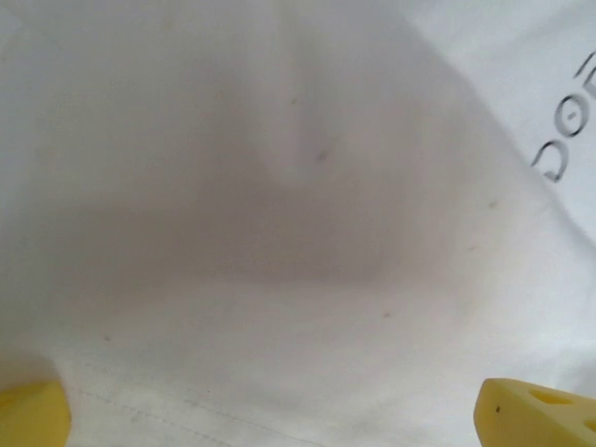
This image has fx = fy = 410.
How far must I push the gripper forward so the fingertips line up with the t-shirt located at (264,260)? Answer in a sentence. That'd be 1.3 inches.
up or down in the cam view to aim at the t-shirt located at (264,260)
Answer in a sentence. The answer is up.
